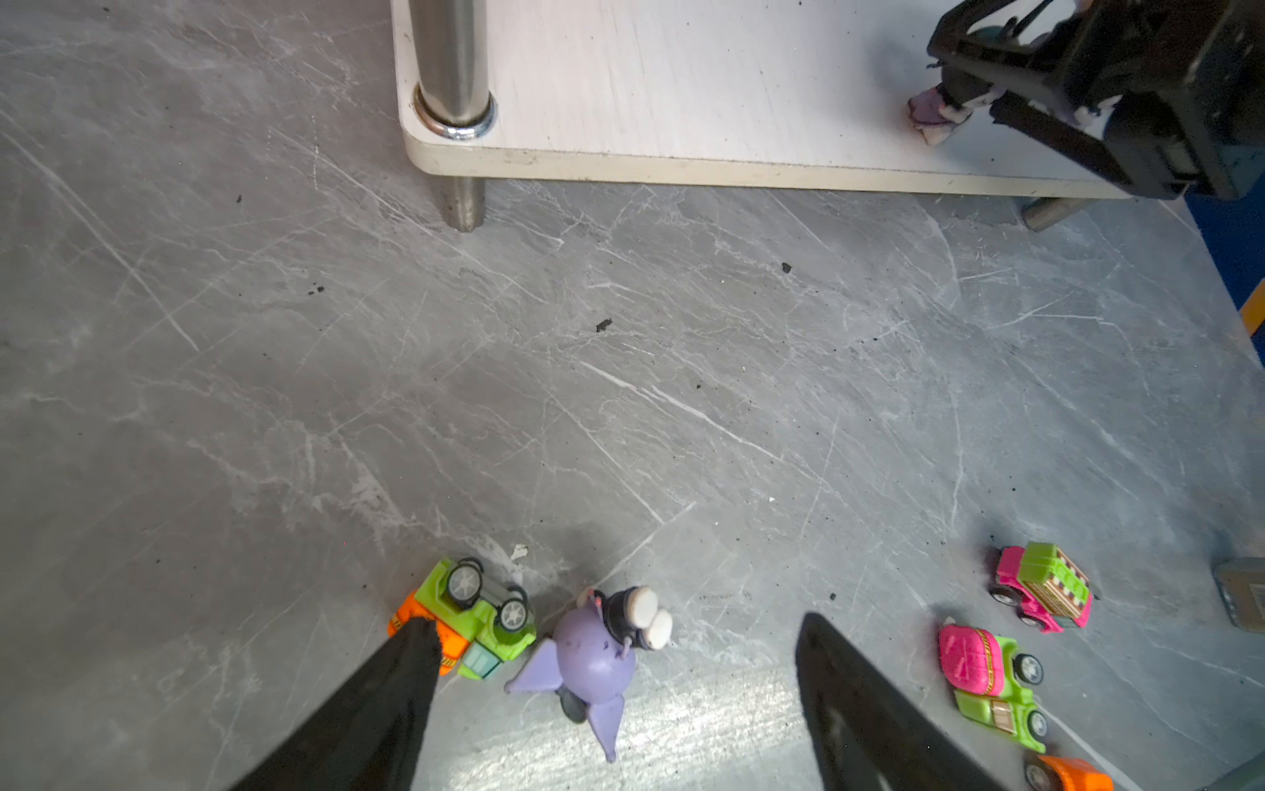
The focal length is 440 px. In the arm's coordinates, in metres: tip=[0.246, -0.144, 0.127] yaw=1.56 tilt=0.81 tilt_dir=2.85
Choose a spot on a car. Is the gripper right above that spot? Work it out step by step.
Car: pixel (481, 614)
Spot straight below the gripper: (538, 586)
Error right in the image ≈ -0.025 m
Error up in the image ≈ -0.006 m
Image right, in the arm's axes = (cos(yaw), sin(yaw)) = (cos(1.56), sin(1.56)) = (0.011, 1.000)
Image up, in the arm's axes = (-sin(yaw), cos(yaw)) = (-1.000, 0.011)
Move = error right × image right + error up × image up = -0.025 × (0.011, 1.000) + (-0.006) × (-1.000, 0.011) = (0.006, -0.025) m
New position = tip + move = (0.246, -0.144) + (0.006, -0.025) = (0.252, -0.169) m
Length of the move = √(0.006² + (-0.025)²) = 0.026 m
Lined up (within 0.02 m)? 0.026 ≥ 0.02, so no
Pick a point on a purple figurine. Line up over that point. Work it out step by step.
Purple figurine: pixel (582, 663)
Spot straight below the gripper: (538, 586)
Error right in the image ≈ 0.014 m
Error up in the image ≈ -0.023 m
Image right, in the arm's axes = (cos(yaw), sin(yaw)) = (cos(1.56), sin(1.56)) = (0.011, 1.000)
Image up, in the arm's axes = (-sin(yaw), cos(yaw)) = (-1.000, 0.011)
Move = error right × image right + error up × image up = 0.014 × (0.011, 1.000) + (-0.023) × (-1.000, 0.011) = (0.023, 0.014) m
New position = tip + move = (0.246, -0.144) + (0.023, 0.014) = (0.269, -0.130) m
Length of the move = √(0.023² + 0.014²) = 0.027 m
Lined up before the move (within 0.02 m)? 0.027 ≥ 0.02, so no
